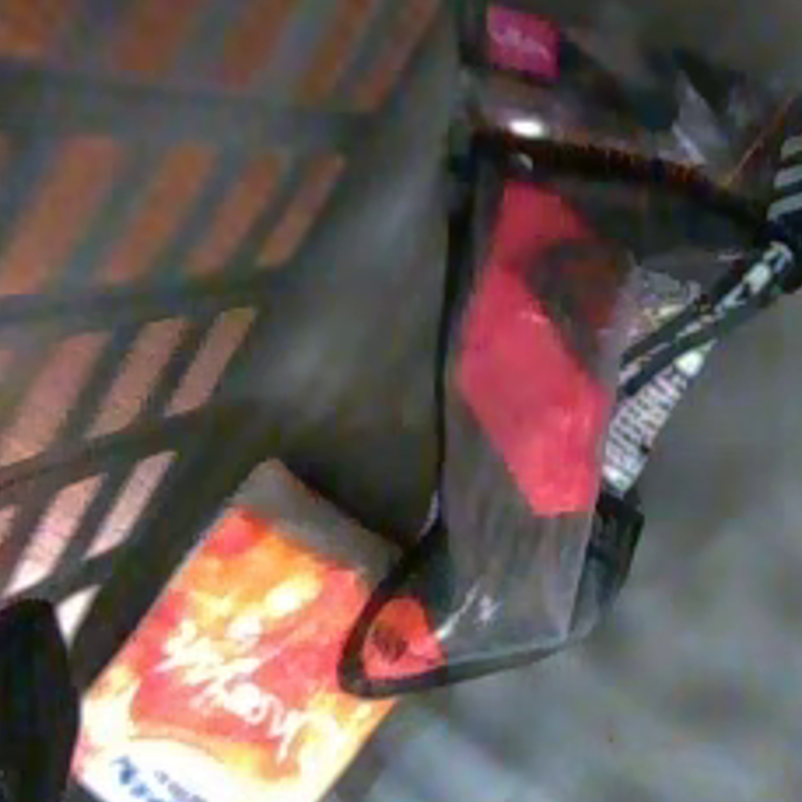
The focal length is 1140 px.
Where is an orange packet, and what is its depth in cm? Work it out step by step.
Location: (222, 737)
Edges: (155, 607), (354, 756)
Apparent span = √((354 - 155)² + (756 - 607)²) = 249 px
Actual span ≈ 5.0 cm
Depth = focal length × actual span / apparent span = 1140 × 5.0 / 249 = 22.9 cm
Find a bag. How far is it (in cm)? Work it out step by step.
Location: (649, 169)
Edges: (556, 649), (666, 49)
Apparent span = √((666 - 556)² + (649 - 49)²) = 610 px
Actual span ≈ 11.4 cm
Depth = focal length × actual span / apparent span = 1140 × 11.4 / 610 = 21.3 cm
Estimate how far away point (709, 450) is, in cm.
23.3
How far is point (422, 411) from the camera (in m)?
0.244
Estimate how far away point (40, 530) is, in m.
0.203
